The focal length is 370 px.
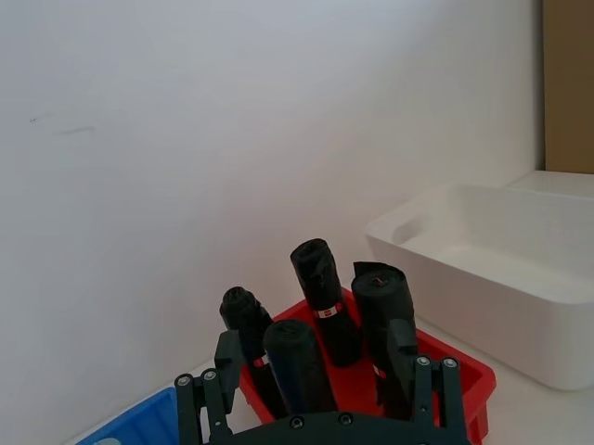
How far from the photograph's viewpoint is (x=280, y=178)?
54.1cm

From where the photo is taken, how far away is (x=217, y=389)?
14.8 cm

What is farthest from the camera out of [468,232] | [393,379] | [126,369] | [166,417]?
[468,232]

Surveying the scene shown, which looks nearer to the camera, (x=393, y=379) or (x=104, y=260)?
(x=393, y=379)

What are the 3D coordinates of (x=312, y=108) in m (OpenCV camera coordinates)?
(0.020, -0.162, 0.544)

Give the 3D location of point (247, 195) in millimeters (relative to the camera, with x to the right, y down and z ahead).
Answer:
(-73, -32, 521)

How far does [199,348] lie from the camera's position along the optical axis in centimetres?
52.6

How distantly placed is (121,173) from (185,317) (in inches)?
8.35

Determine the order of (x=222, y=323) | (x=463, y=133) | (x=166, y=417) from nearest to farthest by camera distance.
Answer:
(x=166, y=417)
(x=222, y=323)
(x=463, y=133)

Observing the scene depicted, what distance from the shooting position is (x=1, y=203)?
0.386 m

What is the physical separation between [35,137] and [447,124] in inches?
25.28

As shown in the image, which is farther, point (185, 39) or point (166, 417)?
point (185, 39)

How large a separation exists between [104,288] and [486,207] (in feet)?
1.774

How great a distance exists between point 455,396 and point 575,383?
28.3 centimetres

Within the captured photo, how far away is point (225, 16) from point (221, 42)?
0.106 feet

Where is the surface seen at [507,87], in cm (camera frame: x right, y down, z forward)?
(42.9, -26.8, 74.7)

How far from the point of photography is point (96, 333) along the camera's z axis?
45.3 centimetres

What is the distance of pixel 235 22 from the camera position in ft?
1.542

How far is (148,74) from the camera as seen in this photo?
0.433 metres

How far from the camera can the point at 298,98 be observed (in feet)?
1.742

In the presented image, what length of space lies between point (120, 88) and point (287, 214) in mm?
275

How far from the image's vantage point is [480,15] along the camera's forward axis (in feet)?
2.212

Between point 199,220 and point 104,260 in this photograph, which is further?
point 199,220
